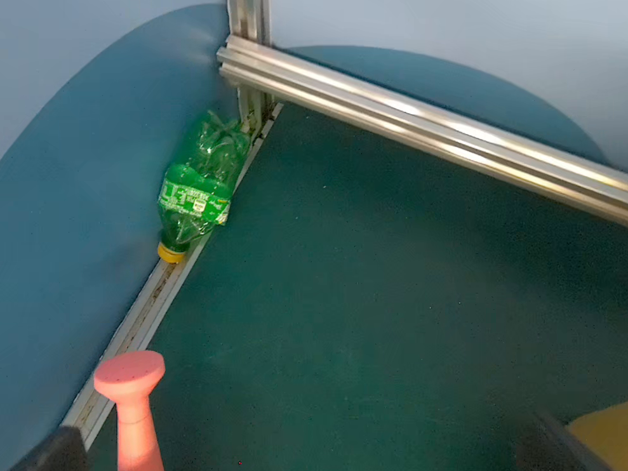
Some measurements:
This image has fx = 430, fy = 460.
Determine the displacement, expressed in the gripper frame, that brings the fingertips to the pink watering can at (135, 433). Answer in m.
0.094 to the left, 0.153 down, 0.111 forward
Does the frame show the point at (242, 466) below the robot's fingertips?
yes
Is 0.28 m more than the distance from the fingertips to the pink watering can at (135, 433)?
yes
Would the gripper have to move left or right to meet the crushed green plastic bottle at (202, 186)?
left
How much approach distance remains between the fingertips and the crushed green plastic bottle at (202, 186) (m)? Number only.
0.316
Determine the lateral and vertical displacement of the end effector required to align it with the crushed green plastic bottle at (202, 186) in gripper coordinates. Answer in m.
0.085 to the left, 0.098 down
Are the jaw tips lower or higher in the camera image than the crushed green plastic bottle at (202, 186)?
lower
